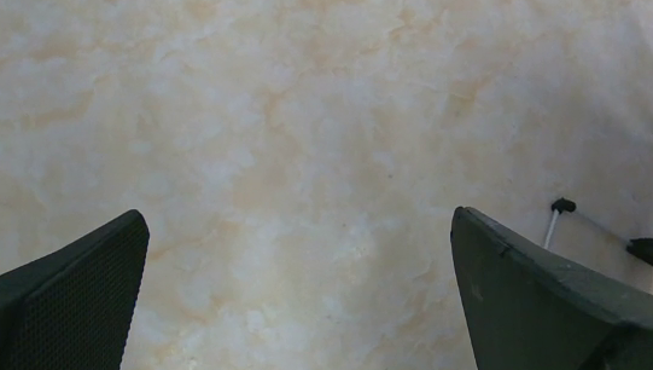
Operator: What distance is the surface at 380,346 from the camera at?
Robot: 448mm.
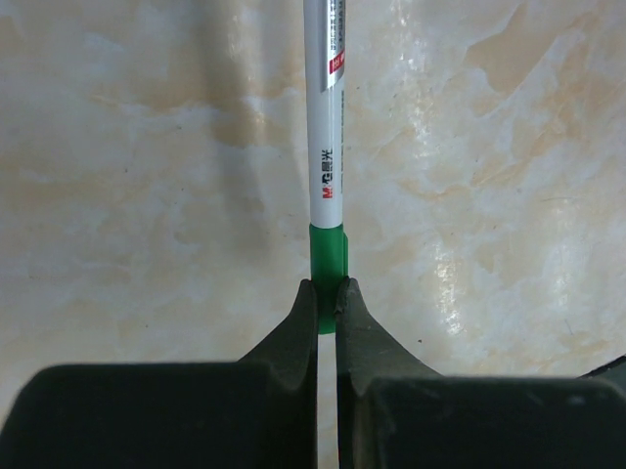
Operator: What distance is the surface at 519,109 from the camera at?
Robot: 184mm.
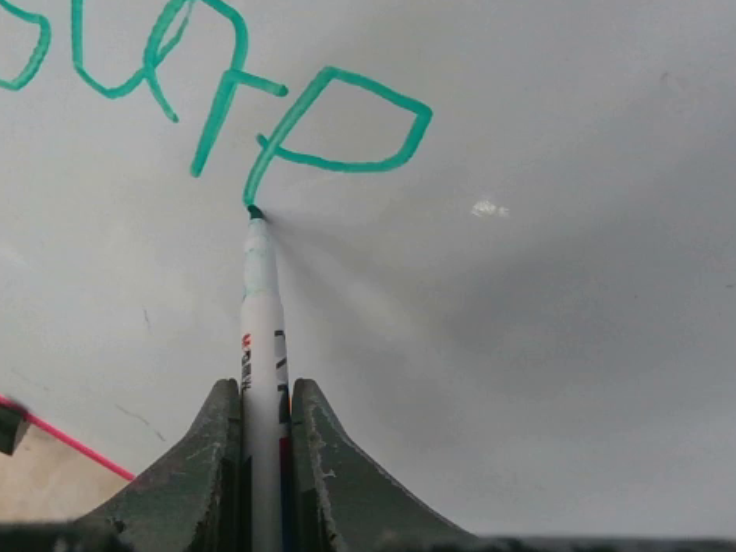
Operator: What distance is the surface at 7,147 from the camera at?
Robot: 199mm.
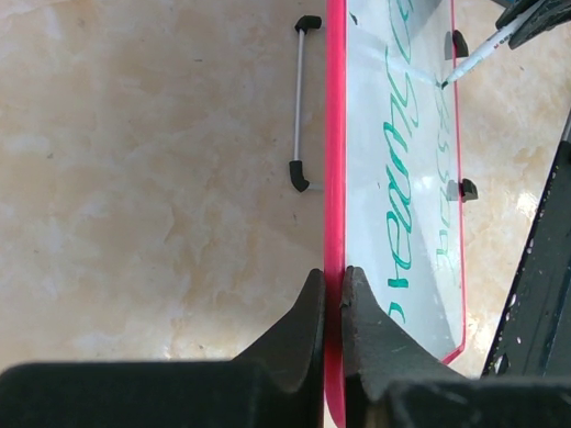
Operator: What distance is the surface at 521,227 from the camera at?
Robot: 475mm.
